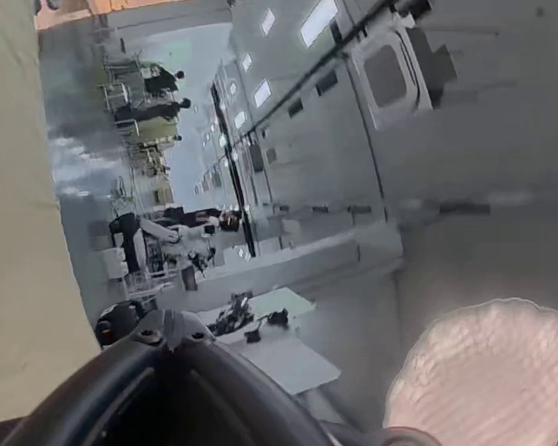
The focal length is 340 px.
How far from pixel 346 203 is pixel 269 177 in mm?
2011

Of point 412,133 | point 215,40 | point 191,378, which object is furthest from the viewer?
point 215,40

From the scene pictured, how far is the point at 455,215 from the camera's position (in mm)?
5098

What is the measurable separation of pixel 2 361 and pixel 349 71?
7.107 m

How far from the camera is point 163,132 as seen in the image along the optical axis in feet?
21.467

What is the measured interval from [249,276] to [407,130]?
3746 mm

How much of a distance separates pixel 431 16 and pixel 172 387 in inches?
214.47

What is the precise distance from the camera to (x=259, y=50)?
288.76 inches

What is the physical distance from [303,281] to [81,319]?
5804 mm

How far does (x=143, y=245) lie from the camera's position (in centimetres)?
380.6

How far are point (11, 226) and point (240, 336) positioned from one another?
224.0 centimetres

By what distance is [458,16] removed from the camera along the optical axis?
12.110ft

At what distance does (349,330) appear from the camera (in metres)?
7.449

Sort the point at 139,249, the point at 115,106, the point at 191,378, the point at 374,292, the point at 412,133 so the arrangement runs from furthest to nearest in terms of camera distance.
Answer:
1. the point at 374,292
2. the point at 412,133
3. the point at 115,106
4. the point at 139,249
5. the point at 191,378

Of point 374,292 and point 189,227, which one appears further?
point 374,292

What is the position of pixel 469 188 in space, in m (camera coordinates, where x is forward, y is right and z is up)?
(4.676, 2.894, 0.386)

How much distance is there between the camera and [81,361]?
2.312 feet

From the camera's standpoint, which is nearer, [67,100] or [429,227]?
[67,100]

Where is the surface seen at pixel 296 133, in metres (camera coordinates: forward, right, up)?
(8.264, 0.494, 2.177)

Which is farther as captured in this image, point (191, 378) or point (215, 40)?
point (215, 40)

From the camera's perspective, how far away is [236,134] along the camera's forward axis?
773.2cm

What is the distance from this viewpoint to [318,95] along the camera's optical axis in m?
7.434

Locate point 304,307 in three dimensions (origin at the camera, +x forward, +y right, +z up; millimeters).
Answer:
(4050, 329, -1008)
